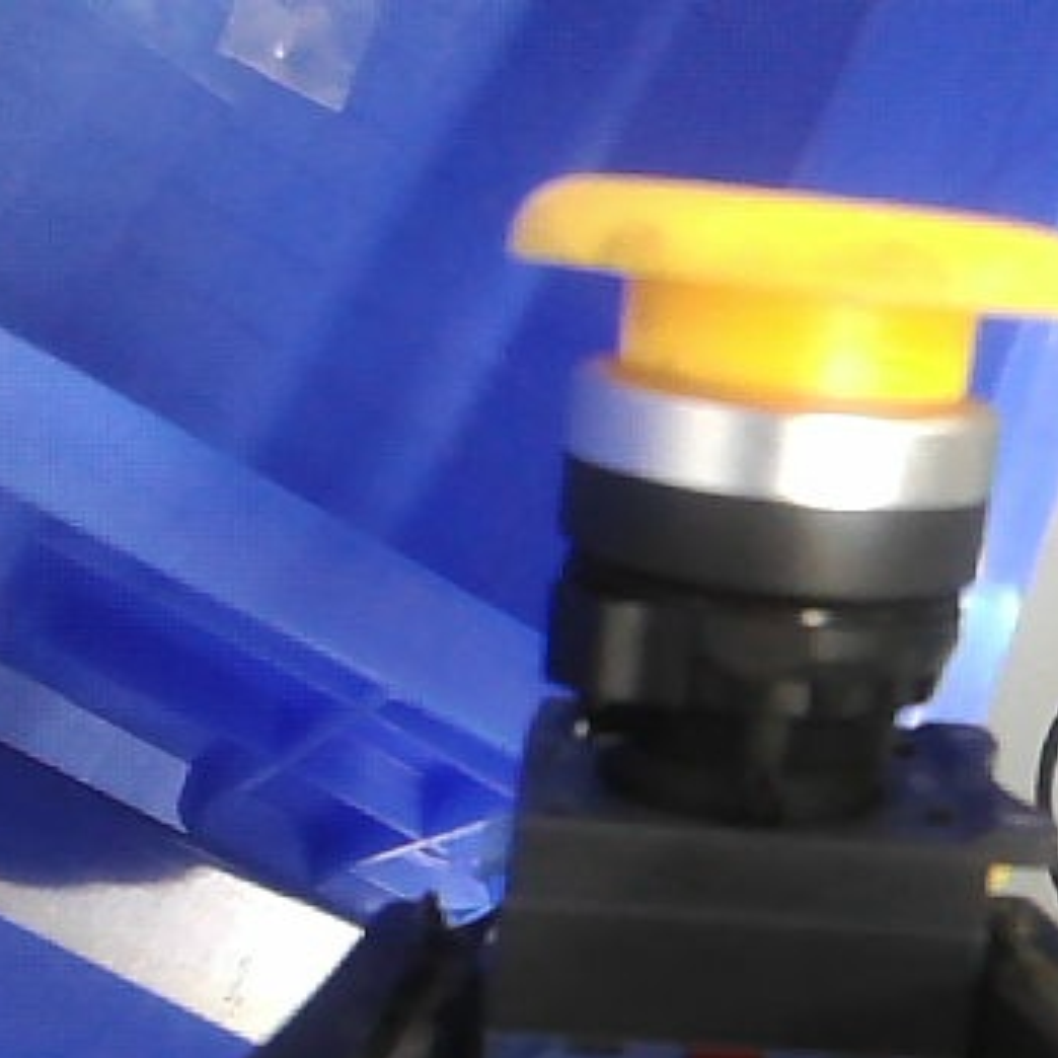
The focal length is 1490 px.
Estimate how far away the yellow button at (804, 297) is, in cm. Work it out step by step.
Physical size ≈ 1.3 cm
Opposite edges: (794, 406), (814, 195)
Size in pixels = √((814 − 794)² + (406 − 195)²) = 212 px
Depth = focal length × physical size ÷ size in pixels = 1490 × 1.3 ÷ 212 = 9.1 cm
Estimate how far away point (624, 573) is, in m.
0.100
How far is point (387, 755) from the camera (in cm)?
21.6
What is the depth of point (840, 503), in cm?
9.4
